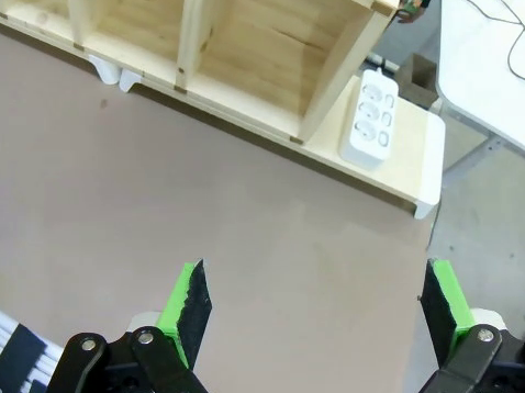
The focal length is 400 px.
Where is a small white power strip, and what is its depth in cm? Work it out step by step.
Position in the image: (367, 139)
Opposite edges: (347, 113), (394, 124)
Span in the image = sqrt((394 - 347)**2 + (124 - 113)**2) = 48 px
Physical span ~ 7.9 cm
Distance from the camera = focal length * physical span / span in the image = 400 * 7.9 / 48 = 65.8 cm
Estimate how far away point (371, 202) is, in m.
0.661
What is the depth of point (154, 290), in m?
0.483
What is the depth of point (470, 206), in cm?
198.7
